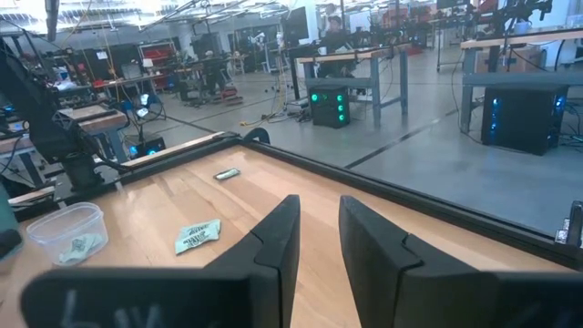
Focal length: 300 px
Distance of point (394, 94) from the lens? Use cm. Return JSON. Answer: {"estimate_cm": 375.9}
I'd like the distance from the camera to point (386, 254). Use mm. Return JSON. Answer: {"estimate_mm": 65}
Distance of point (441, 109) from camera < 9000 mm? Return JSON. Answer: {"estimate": true}
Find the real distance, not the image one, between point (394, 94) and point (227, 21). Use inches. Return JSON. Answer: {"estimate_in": 105.8}
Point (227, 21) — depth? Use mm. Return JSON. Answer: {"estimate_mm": 4428}
